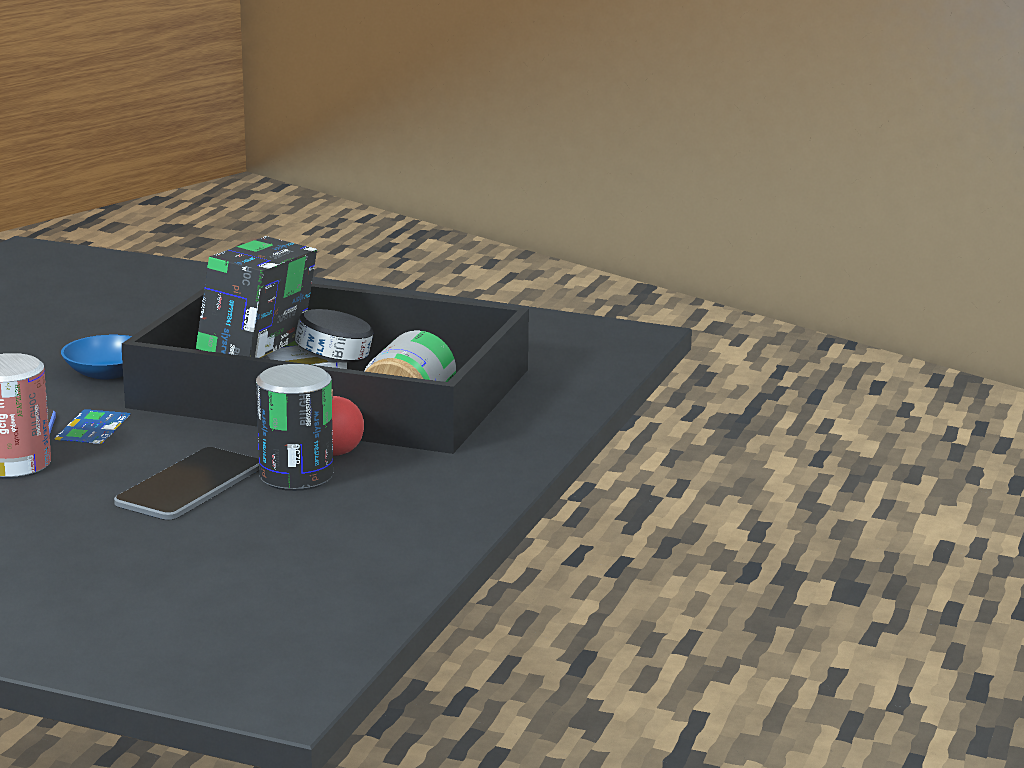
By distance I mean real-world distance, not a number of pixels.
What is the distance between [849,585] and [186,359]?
1.579m

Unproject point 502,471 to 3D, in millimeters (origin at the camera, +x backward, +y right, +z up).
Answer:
(-2037, -10, -89)

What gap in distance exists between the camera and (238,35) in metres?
5.628

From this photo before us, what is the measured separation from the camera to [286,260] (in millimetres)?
2191

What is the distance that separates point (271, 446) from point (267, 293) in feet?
0.809

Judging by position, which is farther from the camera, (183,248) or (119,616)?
(183,248)

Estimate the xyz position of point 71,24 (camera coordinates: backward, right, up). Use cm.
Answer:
(-519.7, -114.5, 93.5)

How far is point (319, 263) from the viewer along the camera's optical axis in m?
4.981

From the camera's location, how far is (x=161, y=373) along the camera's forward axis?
7.069 feet

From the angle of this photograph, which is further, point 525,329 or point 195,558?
point 525,329

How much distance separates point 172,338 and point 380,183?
10.490 feet

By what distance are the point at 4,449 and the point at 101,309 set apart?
0.524 metres

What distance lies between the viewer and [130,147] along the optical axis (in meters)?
5.443

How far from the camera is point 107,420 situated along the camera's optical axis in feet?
7.049

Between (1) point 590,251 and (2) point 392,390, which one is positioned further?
(1) point 590,251

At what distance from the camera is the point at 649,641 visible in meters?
3.178

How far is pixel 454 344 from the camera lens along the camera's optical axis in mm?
2316
